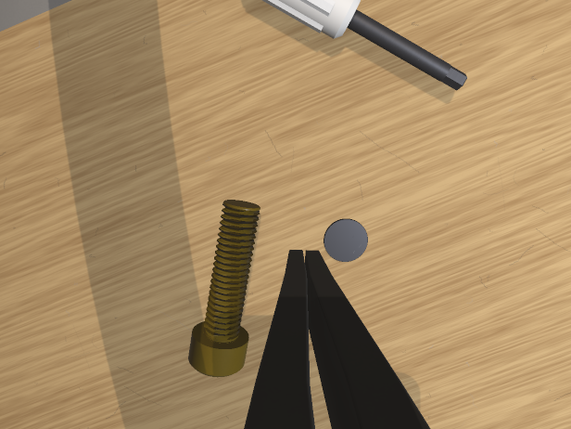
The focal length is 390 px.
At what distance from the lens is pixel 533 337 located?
23.6 cm

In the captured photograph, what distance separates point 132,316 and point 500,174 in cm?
22.3

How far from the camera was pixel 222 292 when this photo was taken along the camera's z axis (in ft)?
0.66

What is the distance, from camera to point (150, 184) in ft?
0.69

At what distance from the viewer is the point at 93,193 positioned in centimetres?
21.2

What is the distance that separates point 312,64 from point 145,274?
14.7cm

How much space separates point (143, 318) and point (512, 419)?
23.6 centimetres

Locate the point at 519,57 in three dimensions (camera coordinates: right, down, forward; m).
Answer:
(0.122, -0.082, 0.204)

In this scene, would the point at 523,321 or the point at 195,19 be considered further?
the point at 523,321

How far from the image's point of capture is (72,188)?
0.21 meters

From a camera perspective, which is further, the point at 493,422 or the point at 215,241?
the point at 493,422

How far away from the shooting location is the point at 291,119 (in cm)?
20.7

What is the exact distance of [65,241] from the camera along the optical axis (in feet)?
0.71

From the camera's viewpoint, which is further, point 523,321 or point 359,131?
point 523,321

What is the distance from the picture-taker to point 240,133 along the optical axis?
208mm

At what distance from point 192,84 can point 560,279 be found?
0.774 ft

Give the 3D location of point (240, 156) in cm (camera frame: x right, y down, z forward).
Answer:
(-2.4, -3.1, 21.0)
